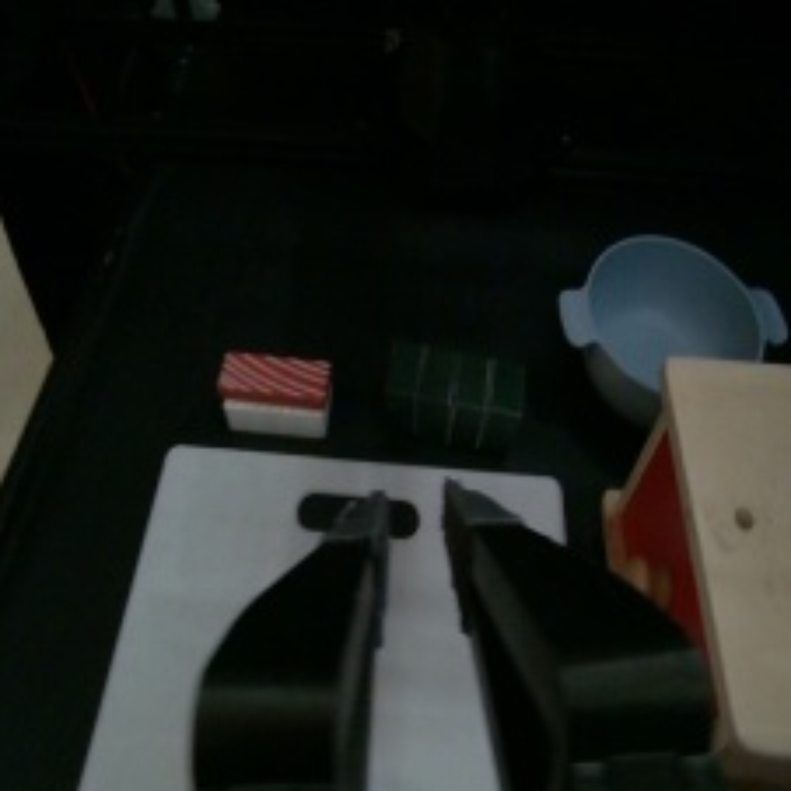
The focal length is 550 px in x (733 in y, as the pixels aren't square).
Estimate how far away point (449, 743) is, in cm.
29.9
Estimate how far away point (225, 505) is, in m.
0.363
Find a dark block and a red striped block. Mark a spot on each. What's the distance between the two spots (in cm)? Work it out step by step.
Dark block: at (467, 379), depth: about 36.5 cm
Red striped block: at (281, 379), depth: about 37.3 cm
Gap across the image: about 12.4 cm
Depth gap = 37.3 - 36.5 = 0.8 cm
Total distance = sqrt(gap across the image^2 + depth gap^2) = sqrt(12.4^2 + 0.8^2) = 12.4 cm
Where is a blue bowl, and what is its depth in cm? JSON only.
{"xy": [684, 309], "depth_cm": 40.1}
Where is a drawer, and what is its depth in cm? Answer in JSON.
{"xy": [764, 526], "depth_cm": 23.7}
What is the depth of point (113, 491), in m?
0.365
